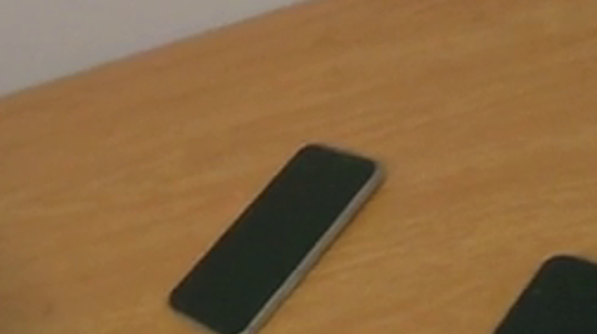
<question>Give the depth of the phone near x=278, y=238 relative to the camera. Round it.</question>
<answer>It's roughly 0.56 metres from the lens.</answer>
